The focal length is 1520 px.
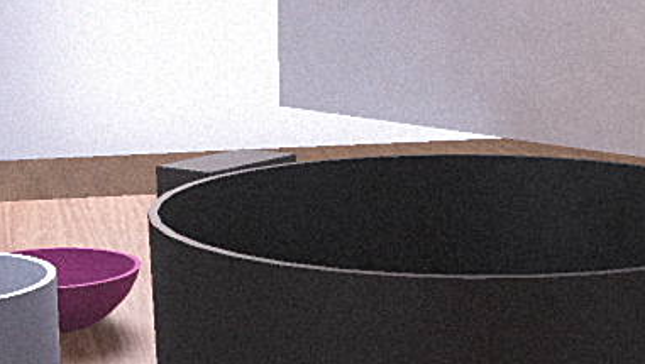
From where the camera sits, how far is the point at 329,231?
1.892 feet

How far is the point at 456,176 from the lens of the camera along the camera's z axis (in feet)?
1.91

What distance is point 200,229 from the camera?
530 millimetres

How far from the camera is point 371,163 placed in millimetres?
579

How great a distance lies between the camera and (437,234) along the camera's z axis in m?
0.59

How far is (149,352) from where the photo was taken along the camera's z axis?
2.378 ft

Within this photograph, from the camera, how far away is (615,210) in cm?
56.2
